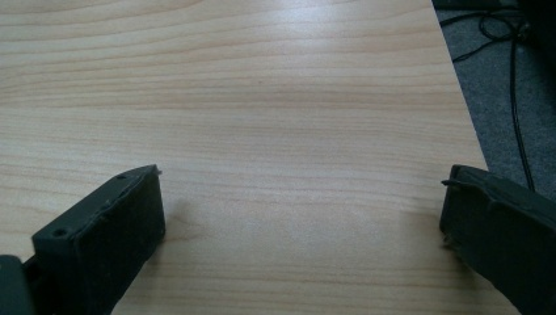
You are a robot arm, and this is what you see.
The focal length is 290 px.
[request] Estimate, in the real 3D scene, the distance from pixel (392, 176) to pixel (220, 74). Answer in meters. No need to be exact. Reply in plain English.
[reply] Roughly 0.08 meters in a straight line.
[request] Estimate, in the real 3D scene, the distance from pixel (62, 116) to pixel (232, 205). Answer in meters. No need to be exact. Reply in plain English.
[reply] Roughly 0.08 meters in a straight line.
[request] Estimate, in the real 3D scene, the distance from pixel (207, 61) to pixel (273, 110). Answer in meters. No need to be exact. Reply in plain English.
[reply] Roughly 0.04 meters in a straight line.
